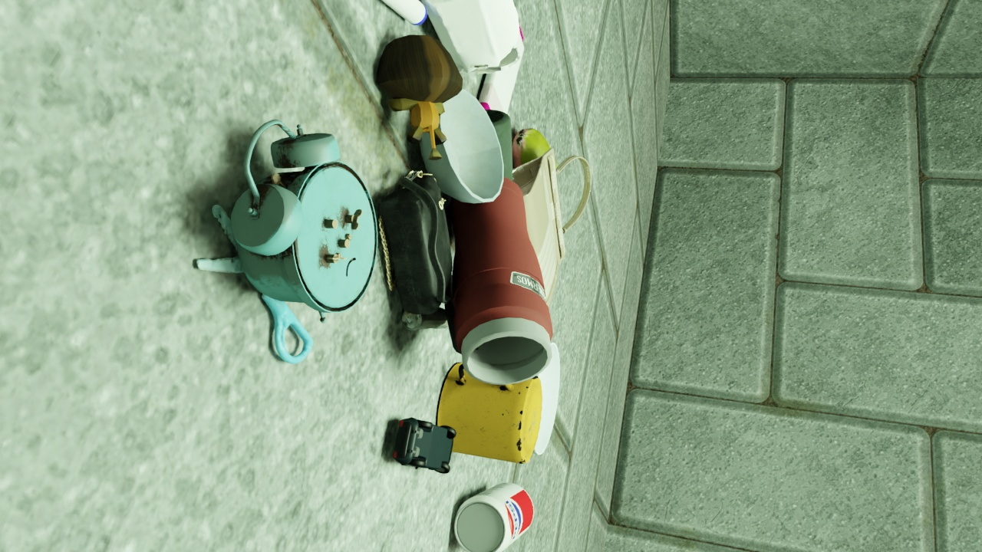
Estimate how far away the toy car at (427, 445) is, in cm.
66.4
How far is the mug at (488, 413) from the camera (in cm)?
76.3
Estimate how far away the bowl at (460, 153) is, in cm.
64.6
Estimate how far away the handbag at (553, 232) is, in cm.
90.3
